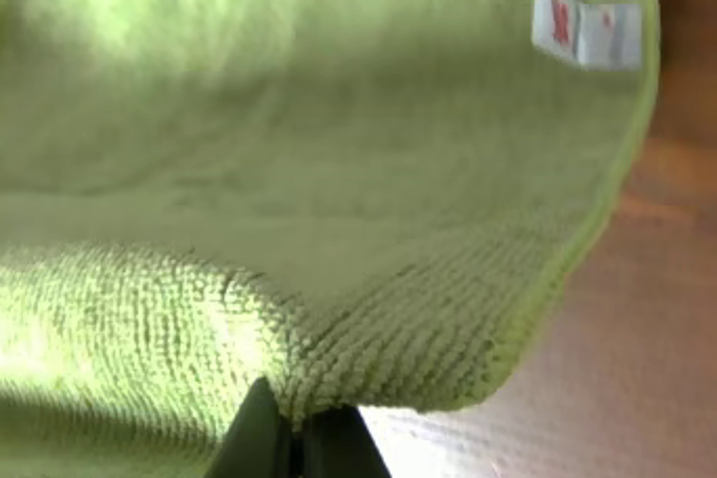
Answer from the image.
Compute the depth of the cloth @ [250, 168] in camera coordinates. 25.7 cm
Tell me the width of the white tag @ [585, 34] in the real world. 2.0 cm
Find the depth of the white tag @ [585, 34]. 22.2 cm
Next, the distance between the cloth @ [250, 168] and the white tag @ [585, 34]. 12.5 cm
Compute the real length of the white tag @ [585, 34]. 3.4 cm
